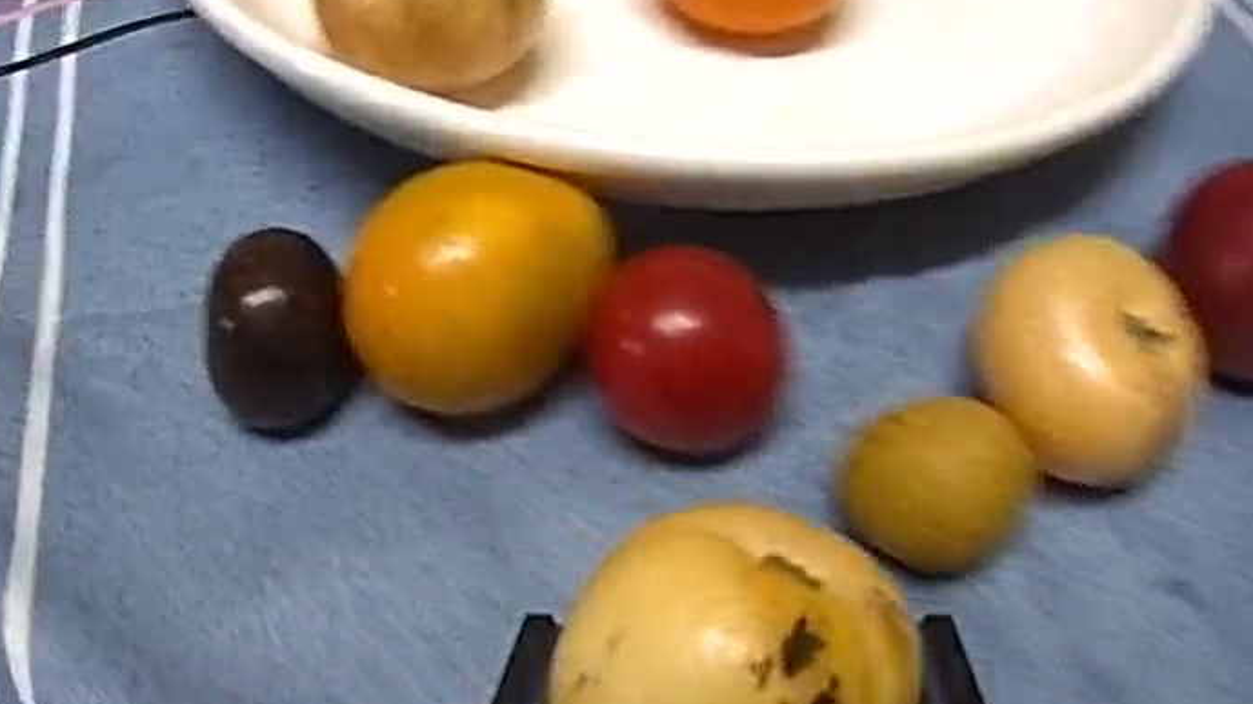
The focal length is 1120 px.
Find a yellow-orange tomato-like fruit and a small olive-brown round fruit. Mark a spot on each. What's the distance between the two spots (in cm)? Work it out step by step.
Yellow-orange tomato-like fruit: pixel (477, 310), depth ≈ 15.5 cm
Small olive-brown round fruit: pixel (939, 481), depth ≈ 15.4 cm
Difference across the image ≈ 6.9 cm
Depth difference = 15.5 - 15.4 = 0.1 cm
Distance = √(difference across the image² + depth difference²) = √(6.9² + 0.1²) = 6.9 cm
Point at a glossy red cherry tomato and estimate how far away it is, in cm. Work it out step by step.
Location: (682, 348)
Edge pixels: (658, 453), (715, 252)
Apparent size = √((715 - 658)² + (453 - 252)²) = 209 px
Real size ≈ 3.1 cm
Depth = focal length × real size / apparent size = 1120 × 3.1 / 209 = 16.6 cm
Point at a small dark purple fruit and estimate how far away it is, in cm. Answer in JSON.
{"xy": [275, 328], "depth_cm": 15.7}
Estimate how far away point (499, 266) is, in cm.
15.6
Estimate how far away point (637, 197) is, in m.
0.18
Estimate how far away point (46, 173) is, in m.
0.20
